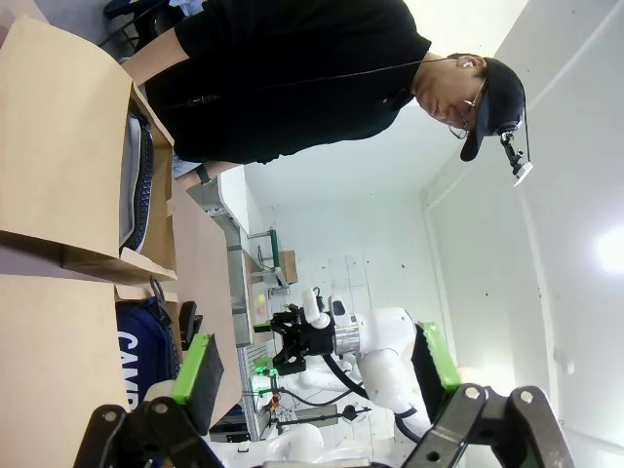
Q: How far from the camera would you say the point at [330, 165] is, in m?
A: 3.359
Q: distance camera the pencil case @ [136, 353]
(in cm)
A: 37.2
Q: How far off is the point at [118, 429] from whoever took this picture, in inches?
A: 3.0
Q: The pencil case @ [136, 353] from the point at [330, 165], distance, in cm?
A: 312.8
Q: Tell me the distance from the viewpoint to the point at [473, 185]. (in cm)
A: 290.9
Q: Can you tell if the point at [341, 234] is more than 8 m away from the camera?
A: no
